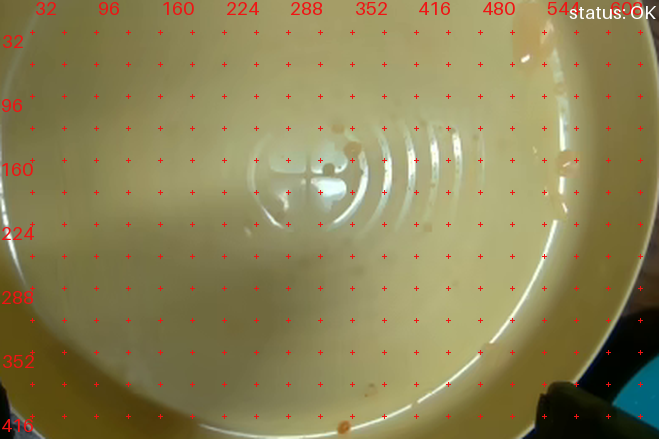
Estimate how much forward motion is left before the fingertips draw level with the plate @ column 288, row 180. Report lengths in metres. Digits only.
0.077
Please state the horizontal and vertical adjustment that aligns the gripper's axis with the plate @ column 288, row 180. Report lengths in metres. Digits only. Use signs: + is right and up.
0.005, 0.011
